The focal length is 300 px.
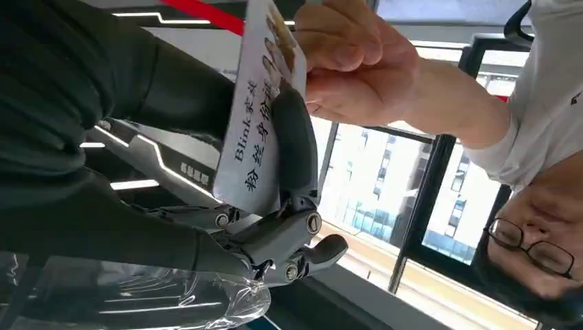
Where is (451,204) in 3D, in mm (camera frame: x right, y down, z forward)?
(1853, 434, 3443)

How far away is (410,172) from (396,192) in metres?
0.31

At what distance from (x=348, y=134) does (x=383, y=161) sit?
62.1cm

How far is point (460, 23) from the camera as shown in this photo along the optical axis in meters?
2.89

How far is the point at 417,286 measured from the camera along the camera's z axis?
12.804ft

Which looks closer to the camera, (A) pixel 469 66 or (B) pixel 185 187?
(A) pixel 469 66

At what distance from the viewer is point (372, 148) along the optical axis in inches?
157.03

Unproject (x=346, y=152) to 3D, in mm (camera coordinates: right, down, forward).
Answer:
(765, -212, 4222)

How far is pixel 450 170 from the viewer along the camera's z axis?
134.19 inches

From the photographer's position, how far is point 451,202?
344.1cm

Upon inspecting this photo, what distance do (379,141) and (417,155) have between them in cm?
51.6

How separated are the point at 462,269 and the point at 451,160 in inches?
49.54

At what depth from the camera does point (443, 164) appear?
3362mm

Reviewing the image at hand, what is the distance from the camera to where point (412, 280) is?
394.4cm

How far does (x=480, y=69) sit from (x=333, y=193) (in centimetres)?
236.9

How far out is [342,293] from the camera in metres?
4.06

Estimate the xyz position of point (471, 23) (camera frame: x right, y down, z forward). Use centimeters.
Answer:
(172.6, -139.1, 283.6)

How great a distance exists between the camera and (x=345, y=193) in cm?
429.4

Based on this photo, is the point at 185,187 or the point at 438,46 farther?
the point at 185,187

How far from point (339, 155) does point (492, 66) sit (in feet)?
6.73
